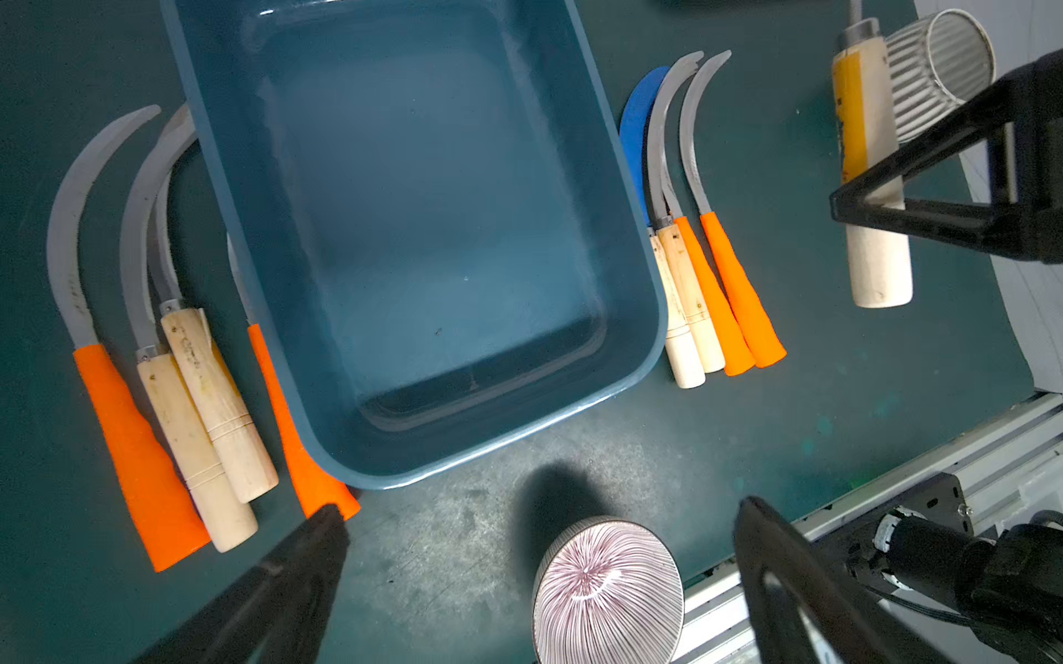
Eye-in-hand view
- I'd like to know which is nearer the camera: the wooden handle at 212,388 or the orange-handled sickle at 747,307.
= wooden handle
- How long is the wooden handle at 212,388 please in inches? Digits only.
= 5.0
